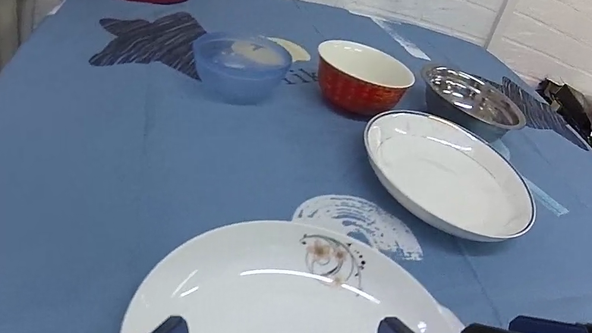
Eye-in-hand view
Q: To be at the blue plastic bowl located at (252,81), must the flowered plate located at (282,306) go farther from the camera or closer to it?
1: farther
2: closer
A: 1
Q: Is the blue plastic bowl located at (252,81) small enough across to fit between gripper fingers set to 20 cm?
1: No
2: Yes
A: 2
Q: To reach the flowered plate located at (282,306), which vertical direction in the picture must the blue plastic bowl located at (252,81) travel?
1: down
2: up
A: 1
